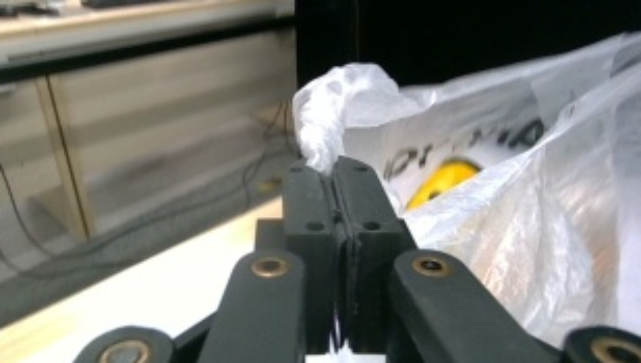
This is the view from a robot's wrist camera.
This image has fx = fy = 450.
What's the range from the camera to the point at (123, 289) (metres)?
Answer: 0.45
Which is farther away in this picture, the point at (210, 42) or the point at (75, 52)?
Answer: point at (210, 42)
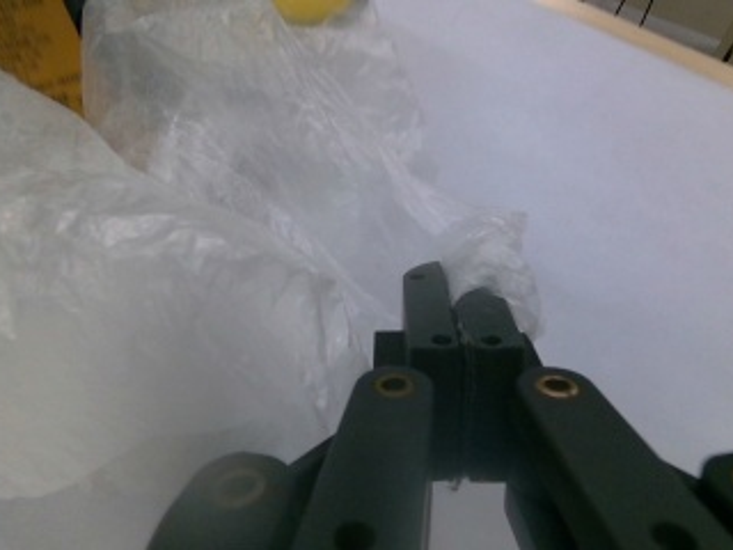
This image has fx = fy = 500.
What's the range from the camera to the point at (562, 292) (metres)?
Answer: 0.18
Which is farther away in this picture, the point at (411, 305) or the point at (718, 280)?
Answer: point at (718, 280)
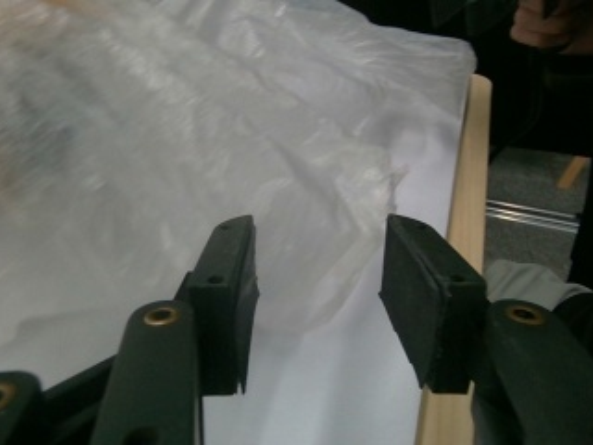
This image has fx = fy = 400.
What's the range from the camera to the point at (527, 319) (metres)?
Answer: 0.07
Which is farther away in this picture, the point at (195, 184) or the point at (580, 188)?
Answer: point at (580, 188)
